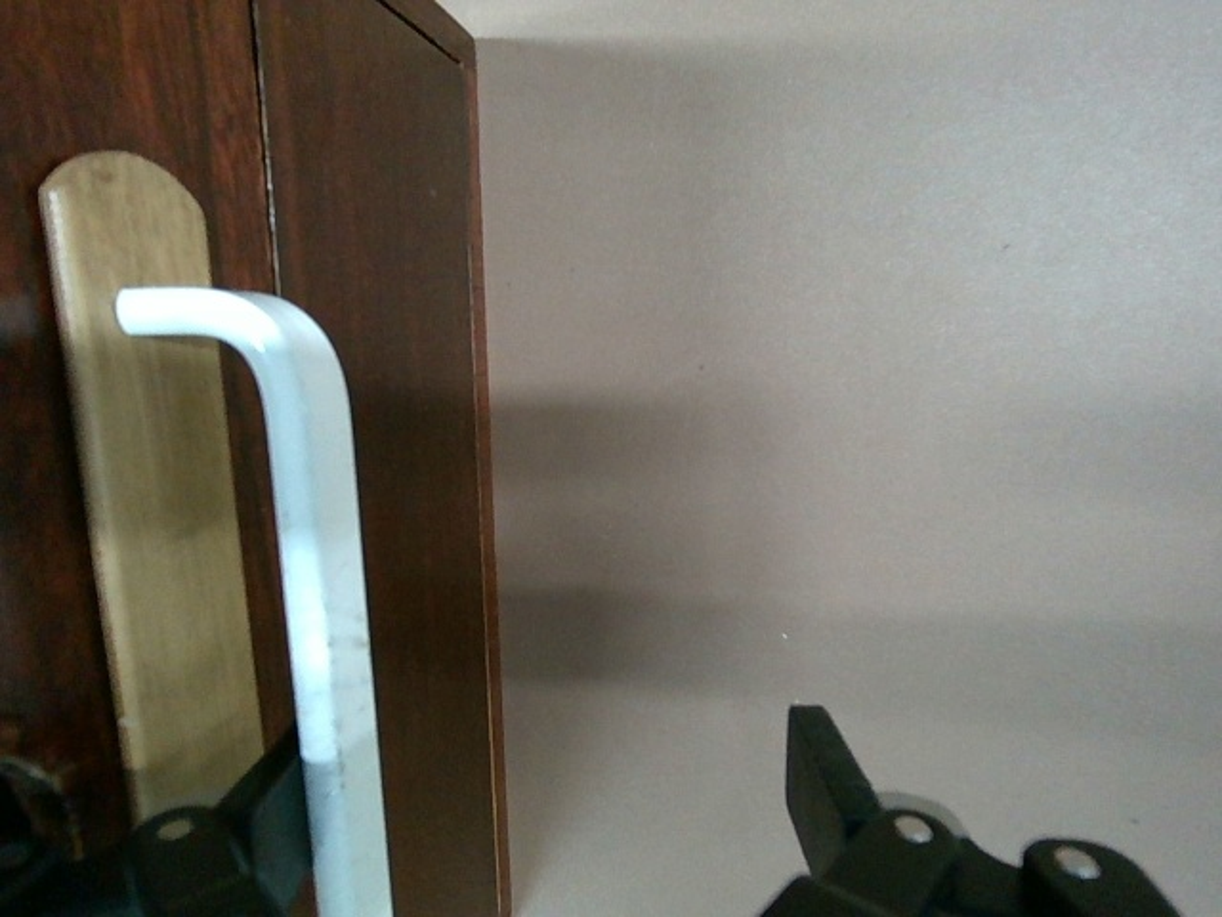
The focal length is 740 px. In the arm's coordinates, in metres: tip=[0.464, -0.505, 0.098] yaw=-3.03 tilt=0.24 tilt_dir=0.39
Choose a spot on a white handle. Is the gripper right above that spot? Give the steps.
White handle: at (287, 348)
Going straight down, the gripper lands at: (658, 591)
Gap right in the image: about -0.030 m
Gap up in the image: about 0.088 m
Image right, in the arm's axes = (cos(yaw), sin(yaw)) = (cos(-3.03), sin(-3.03)) = (-0.994, -0.111)
Image up, in the arm's axes = (-sin(yaw), cos(yaw)) = (0.111, -0.994)
Move = gap right * image right + gap up * image up = -0.030 * (-0.994, -0.111) + 0.088 * (0.111, -0.994) = (0.040, -0.084) m
New position = tip + move = (0.464, -0.505) + (0.040, -0.084) = (0.504, -0.589) m
Distance to move = sqrt(0.040^2 + (-0.084)^2) = 0.093 m
Lined up (within 0.02 m)? 0.093 >= 0.02, so no
